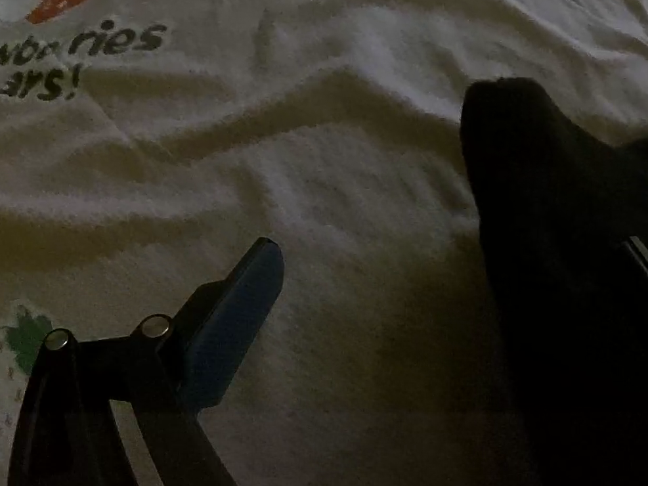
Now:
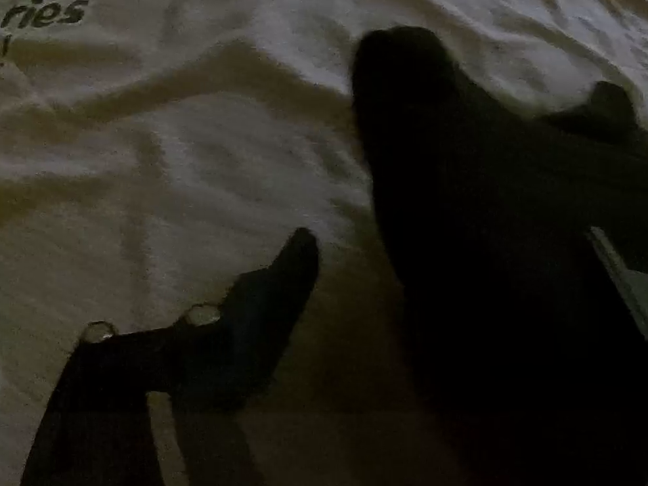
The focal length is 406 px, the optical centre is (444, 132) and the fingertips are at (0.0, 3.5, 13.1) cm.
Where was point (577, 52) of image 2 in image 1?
out of view
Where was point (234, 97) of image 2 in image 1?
[341, 130]
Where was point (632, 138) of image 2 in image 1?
out of view
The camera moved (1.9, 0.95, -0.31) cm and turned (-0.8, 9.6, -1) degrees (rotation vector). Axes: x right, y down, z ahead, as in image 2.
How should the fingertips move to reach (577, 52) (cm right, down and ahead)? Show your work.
Match in image 1: out of view, so can't triangulate
Depth by eye ≈ 24.9 cm
Right of the camera ≈ 8.6 cm
Down from the camera ≈ -5.2 cm
Offset = (right, down, depth) - fingertips = (8.6, -5.2, 24.9) - (0.0, 3.5, 13.1) = (8.6, -8.7, 11.8) cm
Between the fingers? no
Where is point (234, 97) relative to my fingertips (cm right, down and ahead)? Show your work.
Match in image 1: (341, 130)
Lens distortion: too large to triangulate
Depth by eye ≈ 14.2 cm
Right of the camera ≈ -8.2 cm
Down from the camera ≈ -1.4 cm
Offset = (right, down, depth) - fingertips = (-8.2, -1.4, 14.2) - (0.0, 3.5, 13.1) = (-8.2, -4.9, 1.1) cm
Between the fingers? no
